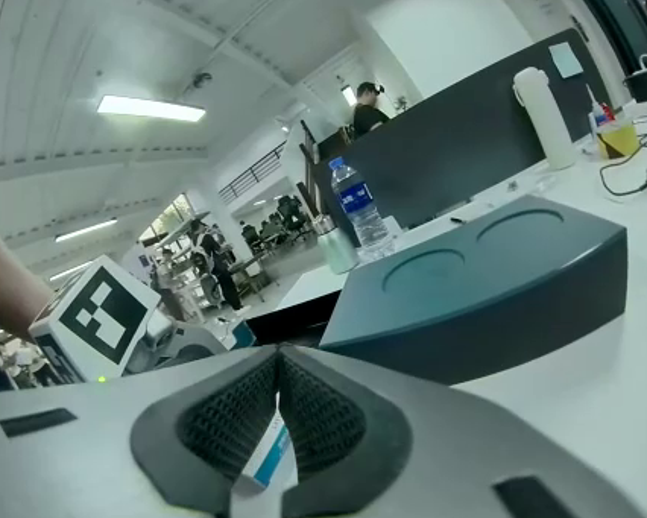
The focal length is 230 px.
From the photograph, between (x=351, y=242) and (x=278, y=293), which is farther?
(x=278, y=293)

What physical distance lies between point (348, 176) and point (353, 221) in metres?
0.090

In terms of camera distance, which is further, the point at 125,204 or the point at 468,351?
the point at 125,204

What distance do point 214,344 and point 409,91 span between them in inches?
114.85

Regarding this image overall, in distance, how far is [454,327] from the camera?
147 mm

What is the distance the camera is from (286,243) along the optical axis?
13.459 feet

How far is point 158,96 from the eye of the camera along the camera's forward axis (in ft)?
5.444

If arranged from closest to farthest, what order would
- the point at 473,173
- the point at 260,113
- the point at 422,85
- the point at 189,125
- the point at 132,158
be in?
the point at 473,173 < the point at 422,85 < the point at 132,158 < the point at 189,125 < the point at 260,113

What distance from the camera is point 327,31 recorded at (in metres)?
2.070

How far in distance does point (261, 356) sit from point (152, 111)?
238.1 cm

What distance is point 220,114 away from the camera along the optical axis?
2701mm

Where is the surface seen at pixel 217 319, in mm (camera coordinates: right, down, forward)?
(-1531, 942, 3175)

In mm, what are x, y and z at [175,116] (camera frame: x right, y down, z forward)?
(-1428, -1394, 1692)

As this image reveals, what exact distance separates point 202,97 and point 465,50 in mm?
2962

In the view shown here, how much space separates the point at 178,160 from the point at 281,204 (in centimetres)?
196.9

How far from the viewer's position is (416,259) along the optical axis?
248mm

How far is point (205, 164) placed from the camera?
3.484 meters

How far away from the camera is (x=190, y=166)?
344.5 centimetres

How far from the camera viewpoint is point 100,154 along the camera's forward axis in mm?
1797

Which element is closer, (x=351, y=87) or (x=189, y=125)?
(x=189, y=125)

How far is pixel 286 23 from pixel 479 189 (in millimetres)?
2683

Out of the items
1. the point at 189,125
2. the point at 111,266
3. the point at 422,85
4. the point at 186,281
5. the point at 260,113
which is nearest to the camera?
the point at 111,266

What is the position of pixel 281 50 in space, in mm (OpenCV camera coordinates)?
(-407, -2482, 2067)
